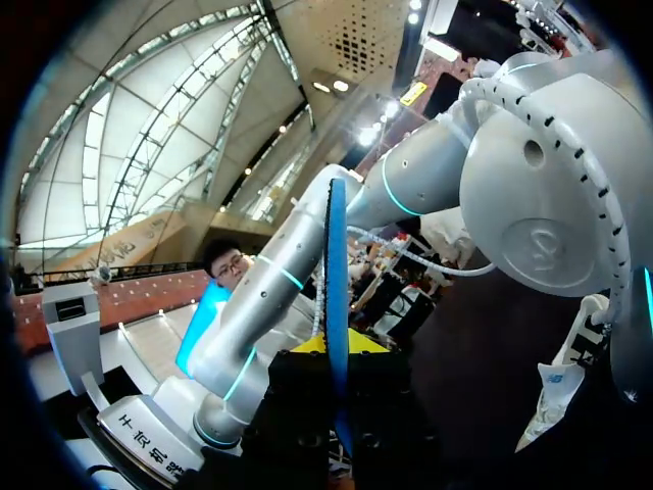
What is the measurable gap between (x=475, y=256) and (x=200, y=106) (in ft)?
17.953

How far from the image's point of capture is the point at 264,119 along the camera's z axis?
4.835 m

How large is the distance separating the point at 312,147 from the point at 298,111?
4.250ft

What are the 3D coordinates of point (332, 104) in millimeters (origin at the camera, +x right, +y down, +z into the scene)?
(-272, -4525, 5525)

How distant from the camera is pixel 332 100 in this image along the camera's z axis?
17.863ft

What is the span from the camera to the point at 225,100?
143.08 inches

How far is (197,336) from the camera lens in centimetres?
126.5

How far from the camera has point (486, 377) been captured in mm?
356

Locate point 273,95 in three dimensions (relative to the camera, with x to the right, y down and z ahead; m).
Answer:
(-1.804, -4.196, 4.473)

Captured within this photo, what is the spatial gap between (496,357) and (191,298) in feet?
12.411

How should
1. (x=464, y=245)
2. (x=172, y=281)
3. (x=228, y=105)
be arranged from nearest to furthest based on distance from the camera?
(x=464, y=245), (x=172, y=281), (x=228, y=105)

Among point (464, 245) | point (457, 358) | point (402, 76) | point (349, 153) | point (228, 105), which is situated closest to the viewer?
point (457, 358)

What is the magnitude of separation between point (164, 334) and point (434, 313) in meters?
3.101

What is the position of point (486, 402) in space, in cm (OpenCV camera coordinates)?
(31.6, 32.9, 29.8)

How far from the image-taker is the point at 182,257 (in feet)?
14.394

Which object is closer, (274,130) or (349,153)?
(274,130)

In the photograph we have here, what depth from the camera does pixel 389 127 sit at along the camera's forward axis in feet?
17.983

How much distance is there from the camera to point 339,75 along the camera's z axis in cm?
489.7

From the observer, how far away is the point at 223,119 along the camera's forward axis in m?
3.919

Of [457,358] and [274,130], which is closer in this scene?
[457,358]

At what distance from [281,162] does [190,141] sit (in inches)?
117.35

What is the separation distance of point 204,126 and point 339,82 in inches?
160.78

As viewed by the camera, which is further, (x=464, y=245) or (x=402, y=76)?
(x=402, y=76)
